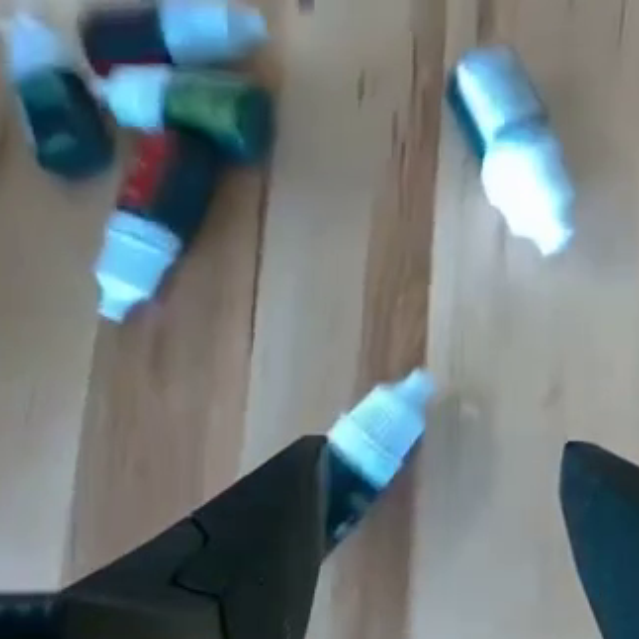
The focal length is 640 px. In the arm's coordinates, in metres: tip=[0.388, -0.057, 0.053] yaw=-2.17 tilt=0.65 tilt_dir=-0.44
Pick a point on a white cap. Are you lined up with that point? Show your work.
White cap: at (374, 436)
Going straight down, the gripper lands at: (465, 496)
Offset right in the picture ≈ -0.020 m
Offset up in the picture ≈ 0.013 m
Picture right, in the arm's axes = (cos(yaw), sin(yaw)) = (cos(-2.17), sin(-2.17)) = (-0.564, -0.826)
Picture up, in the arm's axes = (-sin(yaw), cos(yaw)) = (0.826, -0.564)
Move = offset right × picture right + offset up × picture up = -0.020 × (-0.564, -0.826) + 0.013 × (0.826, -0.564) = (0.022, 0.009) m
Goal = tip + move = (0.388, -0.057) + (0.022, 0.009) = (0.410, -0.048) m
Length of the move = √(0.022² + 0.009²) = 0.024 m
Lined up (within 0.02 m)? 0.024 ≥ 0.02, so no
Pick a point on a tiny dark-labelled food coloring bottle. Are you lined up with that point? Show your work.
Tiny dark-labelled food coloring bottle: at (159, 97)
Going straight down, the gripper lands at: (465, 496)
Offset right in the picture ≈ -0.075 m
Offset up in the picture ≈ 0.101 m
Picture right, in the arm's axes = (cos(yaw), sin(yaw)) = (cos(-2.17), sin(-2.17)) = (-0.564, -0.826)
Picture up, in the arm's axes = (-sin(yaw), cos(yaw)) = (0.826, -0.564)
Move = offset right × picture right + offset up × picture up = -0.075 × (-0.564, -0.826) + 0.101 × (0.826, -0.564) = (0.126, 0.005) m
Goal = tip + move = (0.388, -0.057) + (0.126, 0.005) = (0.514, -0.052) m
Length of the move = √(0.126² + 0.005²) = 0.126 m
Lined up (within 0.02 m)? 0.126 ≥ 0.02, so no
